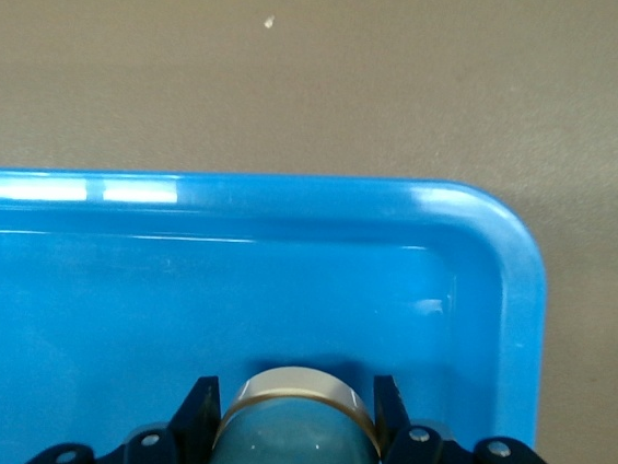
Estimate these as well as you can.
Q: what is distance of the bell at [295, 441] to the camera
(in mm)
A: 123 mm
Q: what is distance of the spot at pixel [8, 395] to the camera
(in mm)
A: 185 mm
Q: what is distance of the spot at pixel [287, 193] to the camera
(in mm)
A: 137 mm
